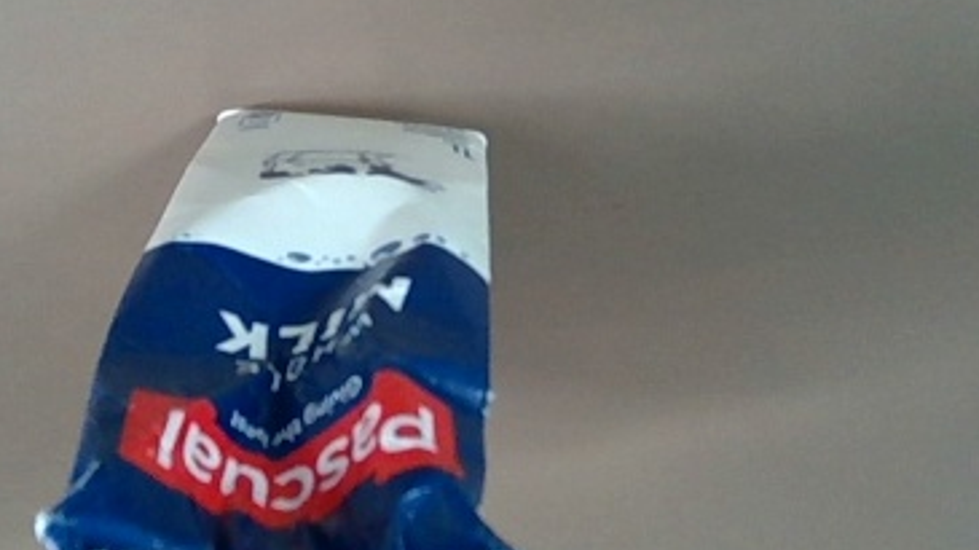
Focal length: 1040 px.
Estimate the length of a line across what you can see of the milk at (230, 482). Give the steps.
Physical size ≈ 5.4 cm
Edge pixels: (71, 482), (484, 482)
Apparent size = 484 - 71 = 413 px
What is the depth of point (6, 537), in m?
0.356
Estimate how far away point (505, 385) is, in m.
0.335
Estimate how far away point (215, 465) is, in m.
0.144
